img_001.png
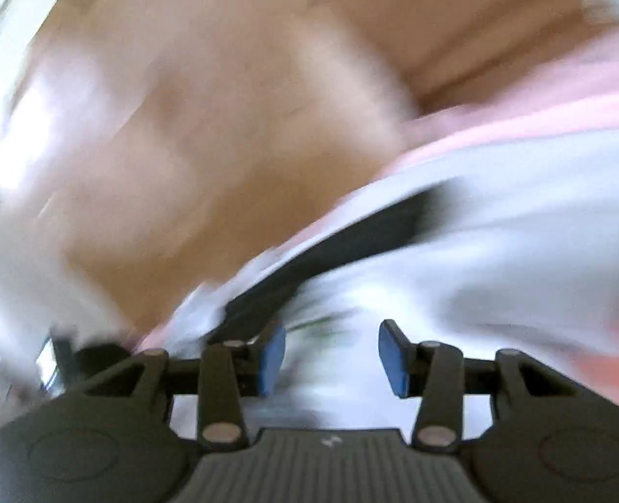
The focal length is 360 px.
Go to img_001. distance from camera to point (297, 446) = 2 in
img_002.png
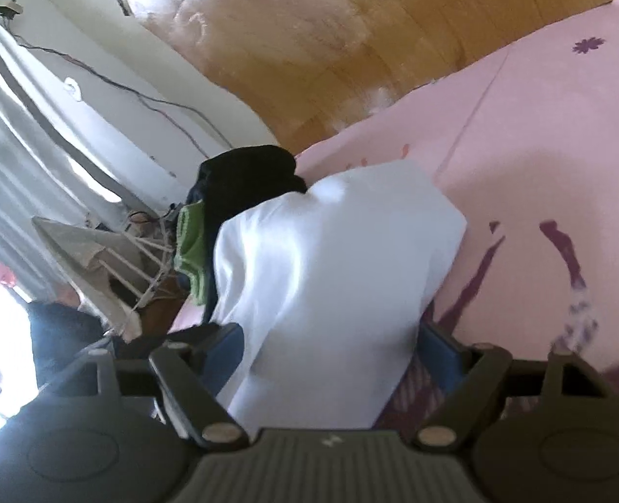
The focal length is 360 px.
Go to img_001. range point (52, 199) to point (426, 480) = 26 in
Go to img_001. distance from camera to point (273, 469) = 2 in
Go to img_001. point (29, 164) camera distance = 18 in
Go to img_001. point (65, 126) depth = 16 in
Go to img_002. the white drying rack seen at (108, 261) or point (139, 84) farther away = the white drying rack seen at (108, 261)
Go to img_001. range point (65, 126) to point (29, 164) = 5 in
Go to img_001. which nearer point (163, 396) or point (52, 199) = point (163, 396)
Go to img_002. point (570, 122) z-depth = 7 in
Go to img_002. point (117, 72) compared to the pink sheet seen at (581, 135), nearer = the pink sheet seen at (581, 135)
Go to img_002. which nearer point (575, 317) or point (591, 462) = point (591, 462)
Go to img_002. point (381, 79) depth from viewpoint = 18 in
